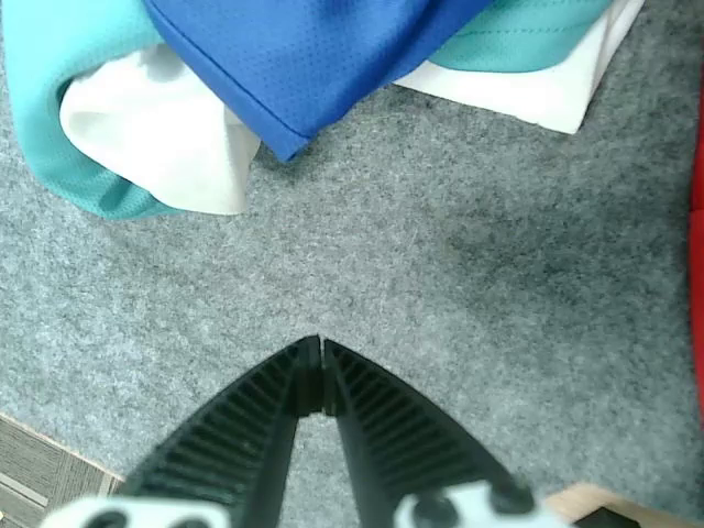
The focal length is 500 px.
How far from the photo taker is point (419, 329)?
0.601ft

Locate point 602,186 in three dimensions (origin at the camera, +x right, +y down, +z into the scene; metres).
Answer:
(0.082, -0.026, 0.162)

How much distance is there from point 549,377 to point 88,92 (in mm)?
164

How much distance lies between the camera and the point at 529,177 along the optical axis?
0.17 metres

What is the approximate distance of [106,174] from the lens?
156mm

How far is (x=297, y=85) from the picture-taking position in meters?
0.11

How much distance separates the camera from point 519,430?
17.8cm

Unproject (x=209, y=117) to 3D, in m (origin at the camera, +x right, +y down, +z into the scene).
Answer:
(-0.035, -0.037, 0.125)

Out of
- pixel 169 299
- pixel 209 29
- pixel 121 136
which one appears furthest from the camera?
pixel 169 299

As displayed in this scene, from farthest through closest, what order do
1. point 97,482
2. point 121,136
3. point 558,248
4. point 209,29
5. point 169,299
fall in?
1. point 97,482
2. point 169,299
3. point 558,248
4. point 121,136
5. point 209,29

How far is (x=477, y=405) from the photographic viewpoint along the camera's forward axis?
0.594ft

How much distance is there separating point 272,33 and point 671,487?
186mm

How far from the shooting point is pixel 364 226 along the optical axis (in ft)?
0.60

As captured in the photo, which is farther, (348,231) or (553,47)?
(348,231)

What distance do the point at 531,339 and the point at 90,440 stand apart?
195 millimetres

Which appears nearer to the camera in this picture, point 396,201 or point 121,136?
point 121,136

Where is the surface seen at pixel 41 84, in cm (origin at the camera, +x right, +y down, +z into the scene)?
(-7.4, -4.4, 11.9)

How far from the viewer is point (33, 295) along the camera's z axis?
223 millimetres

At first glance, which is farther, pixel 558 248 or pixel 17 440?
pixel 17 440

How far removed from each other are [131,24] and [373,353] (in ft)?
0.43

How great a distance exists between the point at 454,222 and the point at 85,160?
0.12 metres

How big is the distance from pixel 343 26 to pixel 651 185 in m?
0.11

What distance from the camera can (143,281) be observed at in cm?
20.9
